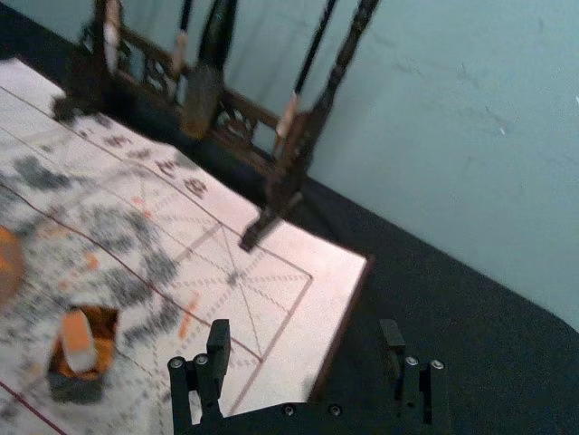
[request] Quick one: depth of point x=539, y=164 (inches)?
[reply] 14.1 in
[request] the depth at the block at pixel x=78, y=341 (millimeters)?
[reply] 159 mm
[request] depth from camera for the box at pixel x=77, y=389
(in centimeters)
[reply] 18.3 cm
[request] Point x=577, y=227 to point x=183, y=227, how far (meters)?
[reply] 0.400 m
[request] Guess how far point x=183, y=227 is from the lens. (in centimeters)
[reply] 31.8 cm
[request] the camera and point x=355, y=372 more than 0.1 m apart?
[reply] Yes
